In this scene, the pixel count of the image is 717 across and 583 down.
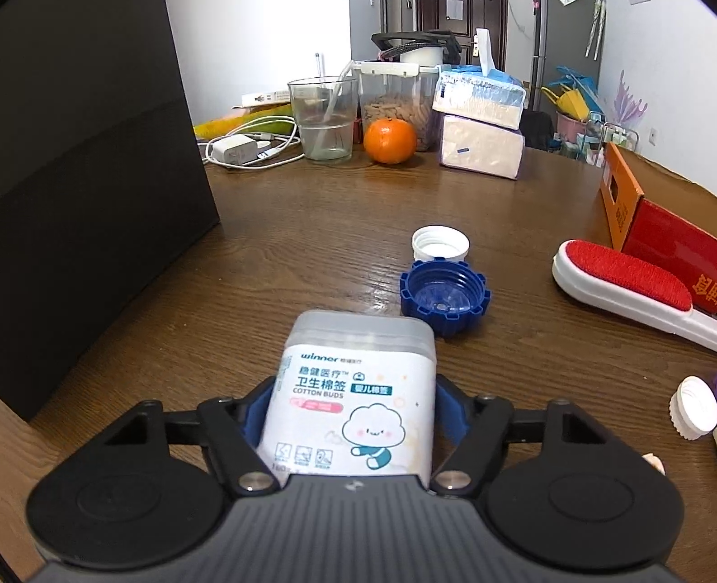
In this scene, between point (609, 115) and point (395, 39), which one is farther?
point (609, 115)

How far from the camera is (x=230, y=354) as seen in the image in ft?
0.61

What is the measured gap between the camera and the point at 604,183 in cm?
33.5

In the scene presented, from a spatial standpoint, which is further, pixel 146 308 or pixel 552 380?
pixel 146 308

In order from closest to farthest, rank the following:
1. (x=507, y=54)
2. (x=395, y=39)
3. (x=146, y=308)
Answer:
1. (x=146, y=308)
2. (x=395, y=39)
3. (x=507, y=54)

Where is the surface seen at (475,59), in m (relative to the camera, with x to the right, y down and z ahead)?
(1.519, -3.029, 3.448)

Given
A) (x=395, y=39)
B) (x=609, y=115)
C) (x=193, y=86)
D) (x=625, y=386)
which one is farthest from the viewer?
(x=193, y=86)

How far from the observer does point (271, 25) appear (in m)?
2.07

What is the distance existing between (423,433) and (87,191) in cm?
24.3

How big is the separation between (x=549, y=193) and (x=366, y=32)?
2.87 m

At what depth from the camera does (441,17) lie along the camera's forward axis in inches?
126.40

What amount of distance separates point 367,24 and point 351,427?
318.3 cm

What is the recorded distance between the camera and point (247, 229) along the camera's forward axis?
29.2 centimetres

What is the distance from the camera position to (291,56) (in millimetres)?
2233

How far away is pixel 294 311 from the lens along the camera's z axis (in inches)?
8.32

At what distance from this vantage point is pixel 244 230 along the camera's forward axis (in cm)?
29.0

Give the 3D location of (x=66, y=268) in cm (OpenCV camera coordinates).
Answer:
(-19.5, -1.7, 16.3)

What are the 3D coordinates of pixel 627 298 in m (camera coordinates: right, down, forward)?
(0.186, 0.003, 0.179)

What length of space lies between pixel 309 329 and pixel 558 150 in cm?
277.6

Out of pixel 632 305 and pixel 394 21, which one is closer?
pixel 632 305

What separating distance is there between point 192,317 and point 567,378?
239 millimetres

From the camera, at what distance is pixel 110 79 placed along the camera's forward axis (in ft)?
0.50
